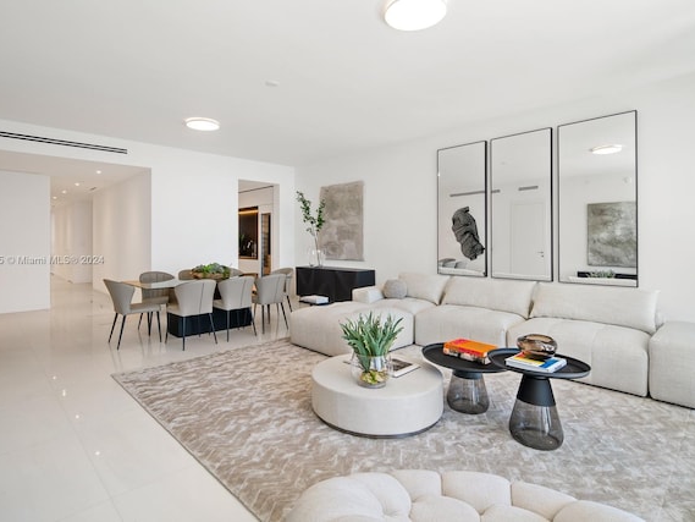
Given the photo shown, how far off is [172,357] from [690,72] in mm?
6101

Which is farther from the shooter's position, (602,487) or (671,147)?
(671,147)

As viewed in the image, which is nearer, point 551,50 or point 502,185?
point 551,50

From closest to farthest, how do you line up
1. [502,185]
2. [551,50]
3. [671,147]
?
1. [551,50]
2. [671,147]
3. [502,185]

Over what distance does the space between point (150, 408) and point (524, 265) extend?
178 inches

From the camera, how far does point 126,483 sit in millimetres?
2097

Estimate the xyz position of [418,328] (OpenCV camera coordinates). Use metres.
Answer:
(0.87, 0.83, 4.83)

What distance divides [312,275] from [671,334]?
5.27m

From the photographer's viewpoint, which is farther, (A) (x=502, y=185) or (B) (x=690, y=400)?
(A) (x=502, y=185)

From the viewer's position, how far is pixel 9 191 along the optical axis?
6918 millimetres

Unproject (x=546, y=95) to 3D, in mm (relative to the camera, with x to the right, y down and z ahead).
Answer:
(2260, -1874, 4493)

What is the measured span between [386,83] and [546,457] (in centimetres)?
355

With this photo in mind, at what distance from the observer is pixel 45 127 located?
17.8 ft

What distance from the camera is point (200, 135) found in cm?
597

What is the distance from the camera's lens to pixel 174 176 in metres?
6.82

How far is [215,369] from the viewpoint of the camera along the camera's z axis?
12.8 feet

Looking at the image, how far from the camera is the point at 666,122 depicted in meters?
4.10

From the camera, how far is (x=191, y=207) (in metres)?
7.07

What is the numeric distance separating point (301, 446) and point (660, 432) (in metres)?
2.43

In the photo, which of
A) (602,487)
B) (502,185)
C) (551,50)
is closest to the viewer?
(602,487)

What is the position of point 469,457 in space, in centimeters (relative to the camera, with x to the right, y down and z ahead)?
(73, 118, 236)

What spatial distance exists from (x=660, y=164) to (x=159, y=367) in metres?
5.59

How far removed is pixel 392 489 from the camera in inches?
55.7
